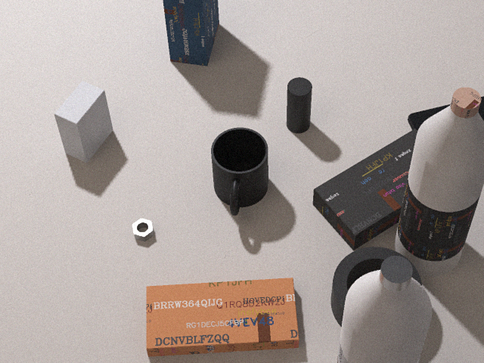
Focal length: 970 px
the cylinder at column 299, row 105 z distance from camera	1.35 m
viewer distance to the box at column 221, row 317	1.21 m
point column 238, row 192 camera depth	1.30 m
